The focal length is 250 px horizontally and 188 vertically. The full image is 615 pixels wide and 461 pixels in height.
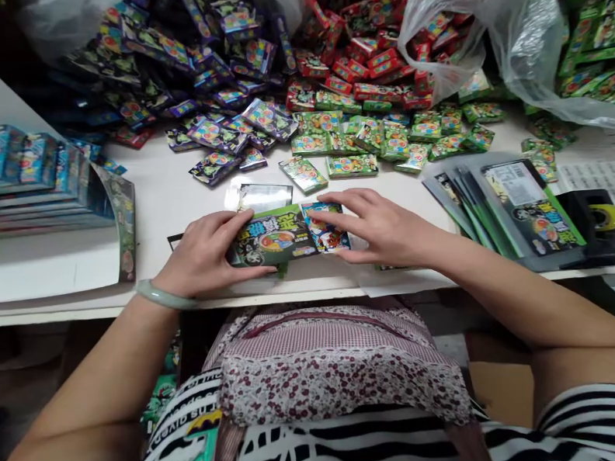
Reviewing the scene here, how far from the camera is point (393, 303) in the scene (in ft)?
1.387

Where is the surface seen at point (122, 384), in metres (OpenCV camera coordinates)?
(-0.176, 0.193, 0.252)

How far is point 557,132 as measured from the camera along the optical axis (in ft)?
1.408

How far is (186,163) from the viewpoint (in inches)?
16.43

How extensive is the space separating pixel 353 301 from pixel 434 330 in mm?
901

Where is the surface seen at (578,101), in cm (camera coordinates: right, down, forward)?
(35.6, -22.4, 30.6)

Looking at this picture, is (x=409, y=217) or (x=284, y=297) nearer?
(x=409, y=217)

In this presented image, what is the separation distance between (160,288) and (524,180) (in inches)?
20.51

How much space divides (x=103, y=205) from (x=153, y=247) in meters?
0.096

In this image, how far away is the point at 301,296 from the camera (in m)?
0.348

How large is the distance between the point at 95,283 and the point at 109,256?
5.0 centimetres

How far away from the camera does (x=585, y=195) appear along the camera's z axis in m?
0.341

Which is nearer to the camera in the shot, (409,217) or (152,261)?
(409,217)

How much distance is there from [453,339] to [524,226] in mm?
996

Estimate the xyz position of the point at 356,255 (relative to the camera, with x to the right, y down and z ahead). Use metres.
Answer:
(0.053, 0.035, 0.267)

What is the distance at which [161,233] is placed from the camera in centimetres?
39.0

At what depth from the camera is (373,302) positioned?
0.428m

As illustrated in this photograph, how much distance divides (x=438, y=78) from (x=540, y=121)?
0.271m

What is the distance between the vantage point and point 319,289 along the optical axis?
0.356 m

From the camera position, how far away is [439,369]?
0.204 m
